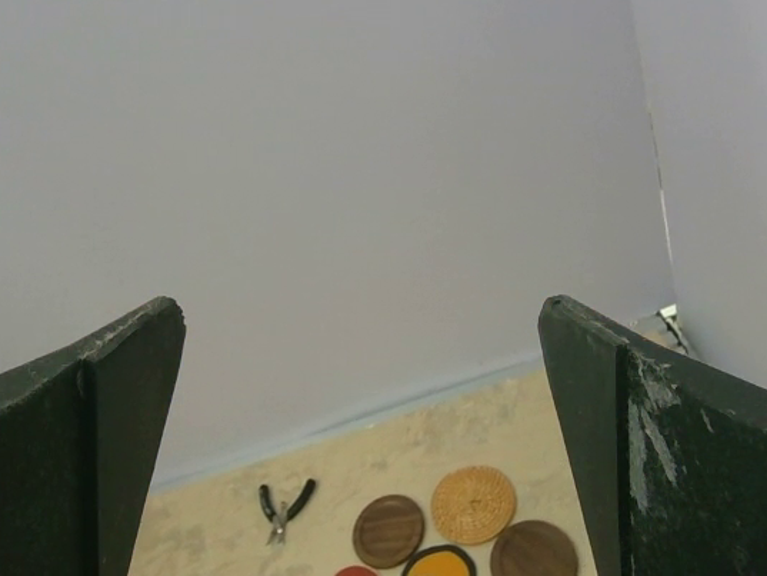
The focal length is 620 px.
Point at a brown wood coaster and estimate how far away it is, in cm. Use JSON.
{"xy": [534, 548], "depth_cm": 65.5}
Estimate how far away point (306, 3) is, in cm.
61.6
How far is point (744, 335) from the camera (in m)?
0.638
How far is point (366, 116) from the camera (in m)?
0.677
